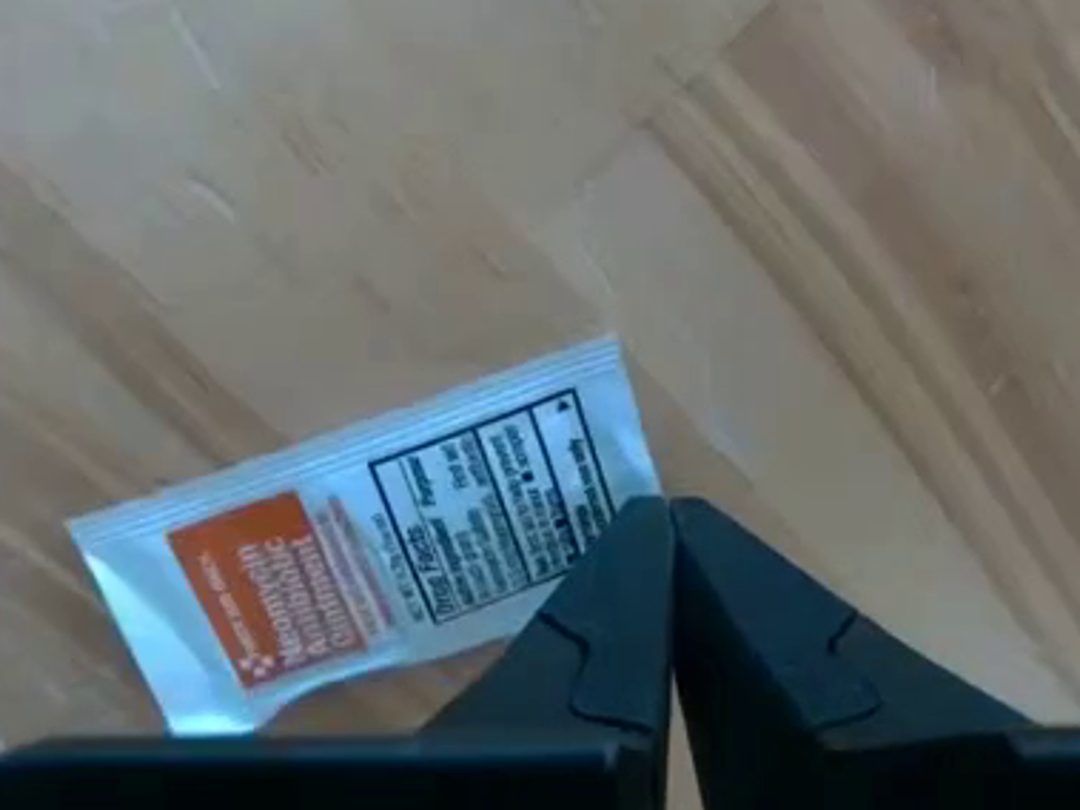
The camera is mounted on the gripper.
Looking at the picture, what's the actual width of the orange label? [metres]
0.015 metres

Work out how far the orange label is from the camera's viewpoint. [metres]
0.103 metres

